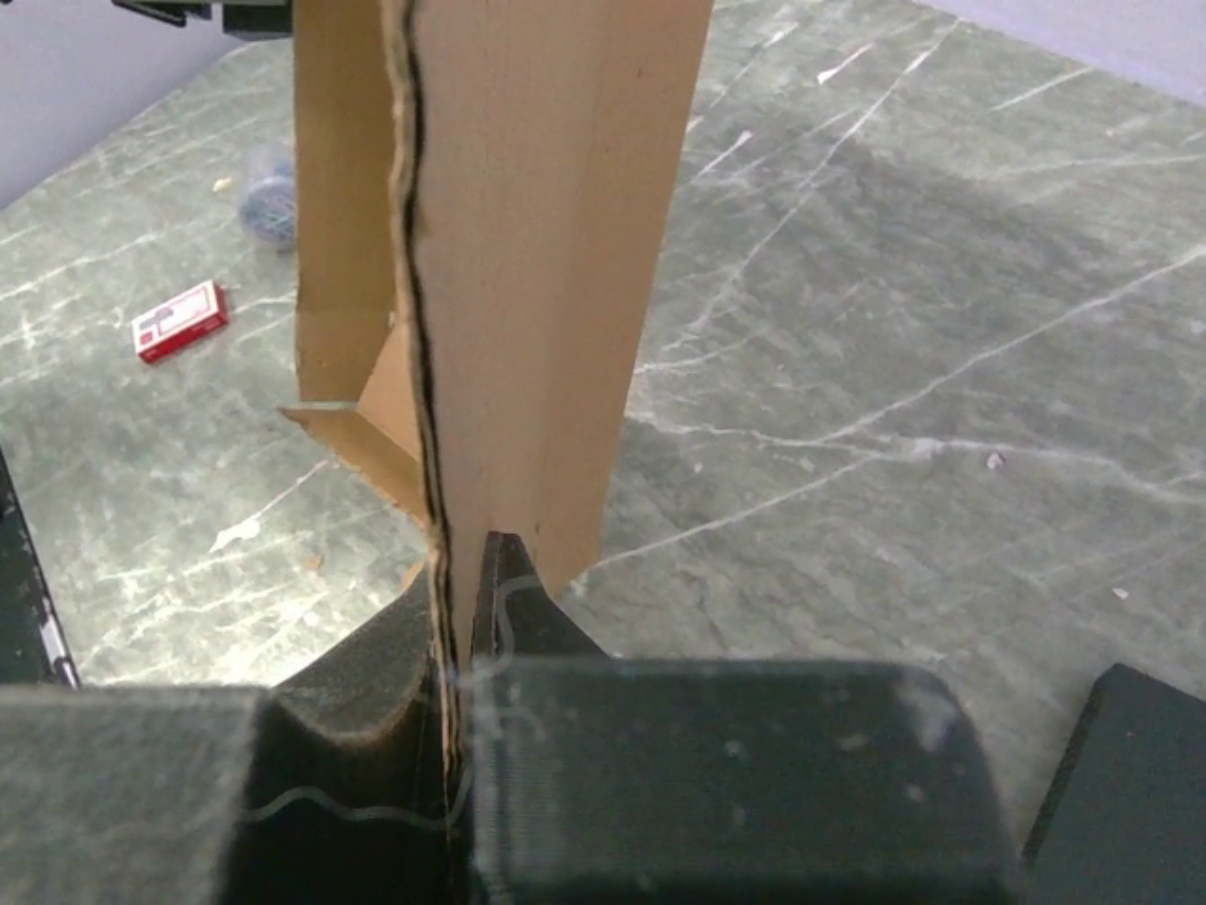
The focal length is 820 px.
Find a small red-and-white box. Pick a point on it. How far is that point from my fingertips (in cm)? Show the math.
Where the fingertips would meet: at (486, 551), depth ≈ 14.9 cm
Small red-and-white box: at (183, 319), depth ≈ 59.2 cm
Forward = object depth − fingertip depth = 59.2 − 14.9 = 44.3 cm
Right of the fingertips ≈ -23.7 cm
Down from the fingertips ≈ -11.3 cm
Total distance = √(forward² + right² + down²) = √(44.3² + (-23.7)² + (-11.3)²) = 51.5 cm
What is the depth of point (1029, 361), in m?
0.411
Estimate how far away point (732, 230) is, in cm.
50.8
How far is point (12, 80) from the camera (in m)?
0.732
